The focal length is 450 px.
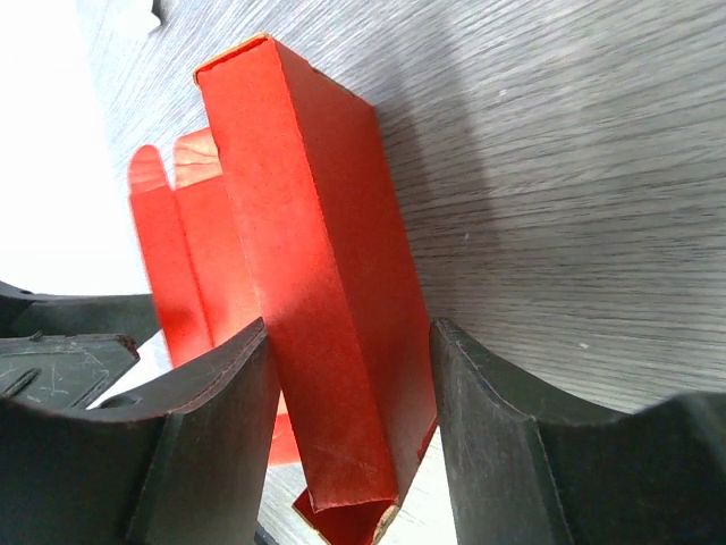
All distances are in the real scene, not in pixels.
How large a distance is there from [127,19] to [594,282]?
412 millimetres

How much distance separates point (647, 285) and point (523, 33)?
0.261 ft

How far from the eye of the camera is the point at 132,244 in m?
0.611

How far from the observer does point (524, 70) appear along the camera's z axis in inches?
5.15

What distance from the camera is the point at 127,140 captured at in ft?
1.683

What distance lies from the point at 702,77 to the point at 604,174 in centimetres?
2.9

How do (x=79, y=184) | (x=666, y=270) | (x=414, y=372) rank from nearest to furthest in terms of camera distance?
(x=666, y=270), (x=414, y=372), (x=79, y=184)

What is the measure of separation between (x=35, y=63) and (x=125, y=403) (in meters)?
0.750

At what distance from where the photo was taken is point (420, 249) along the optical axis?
0.179m

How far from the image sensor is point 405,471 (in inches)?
4.82

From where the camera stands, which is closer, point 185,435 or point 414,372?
point 185,435

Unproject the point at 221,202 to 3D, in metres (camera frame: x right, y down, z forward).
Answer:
(-0.061, -0.030, 0.191)

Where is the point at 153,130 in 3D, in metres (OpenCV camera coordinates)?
(-0.204, -0.137, 0.427)

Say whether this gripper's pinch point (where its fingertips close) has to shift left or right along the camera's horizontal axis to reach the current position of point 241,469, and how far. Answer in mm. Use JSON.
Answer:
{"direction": "left", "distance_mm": 25}

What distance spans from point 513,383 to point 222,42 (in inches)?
10.95

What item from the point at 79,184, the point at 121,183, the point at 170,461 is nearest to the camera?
the point at 170,461

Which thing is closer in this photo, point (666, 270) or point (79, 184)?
point (666, 270)

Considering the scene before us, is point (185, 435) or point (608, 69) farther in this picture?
point (608, 69)

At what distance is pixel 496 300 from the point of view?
15.6cm

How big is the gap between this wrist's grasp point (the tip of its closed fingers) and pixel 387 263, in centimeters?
2.4

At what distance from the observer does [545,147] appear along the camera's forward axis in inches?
5.16

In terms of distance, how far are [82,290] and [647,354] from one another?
2.383ft

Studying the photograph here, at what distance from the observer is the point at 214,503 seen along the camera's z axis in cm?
8.2

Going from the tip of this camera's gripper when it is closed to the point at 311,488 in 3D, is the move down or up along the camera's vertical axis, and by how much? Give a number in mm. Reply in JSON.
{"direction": "down", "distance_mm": 42}

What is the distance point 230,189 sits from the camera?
122mm

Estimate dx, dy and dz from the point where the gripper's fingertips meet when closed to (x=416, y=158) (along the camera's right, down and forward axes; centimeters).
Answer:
(2.3, -6.2, 2.2)

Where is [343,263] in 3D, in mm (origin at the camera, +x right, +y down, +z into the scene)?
(-6, -2, 120)
